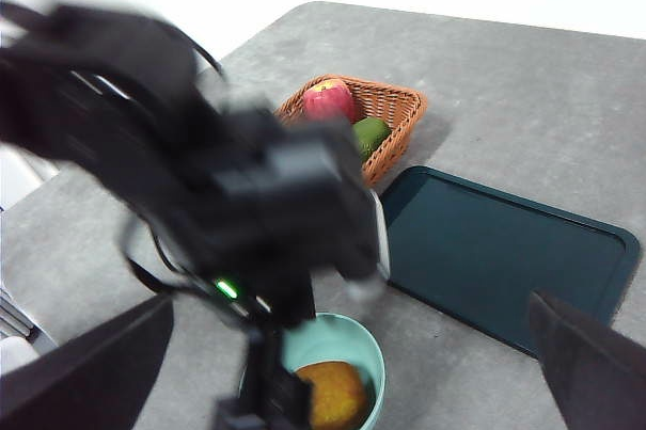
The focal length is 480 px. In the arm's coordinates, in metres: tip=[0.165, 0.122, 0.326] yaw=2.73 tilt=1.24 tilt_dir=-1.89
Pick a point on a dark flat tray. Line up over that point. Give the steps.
Dark flat tray: at (502, 255)
Going straight down, the gripper lands: below the picture
Error right in the picture ≈ 0.080 m
Error up in the picture ≈ 0.251 m
Picture right, in the arm's axes = (cos(yaw), sin(yaw)) = (cos(2.73), sin(2.73)) = (-0.916, 0.400)
Picture up, in the arm's axes = (-sin(yaw), cos(yaw)) = (-0.400, -0.916)
Move = error right × picture right + error up × picture up = 0.080 × (-0.916, 0.400) + 0.251 × (-0.400, -0.916) = (-0.174, -0.198) m
Goal = tip + move = (0.165, 0.122) + (-0.174, -0.198) = (-0.009, -0.076) m
Distance to move = √((-0.174)² + (-0.198)²) = 0.264 m
Lined up before the move (within 0.02 m)? 0.264 ≥ 0.02, so no
